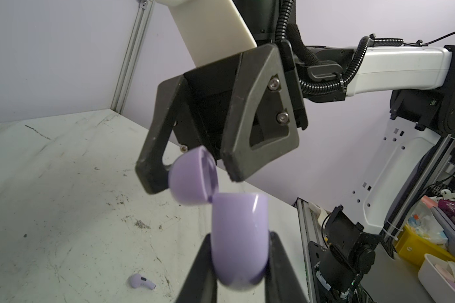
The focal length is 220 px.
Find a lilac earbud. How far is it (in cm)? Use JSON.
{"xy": [137, 279], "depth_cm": 30.0}
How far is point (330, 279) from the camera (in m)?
0.43
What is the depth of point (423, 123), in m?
0.34
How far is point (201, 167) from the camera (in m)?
0.09
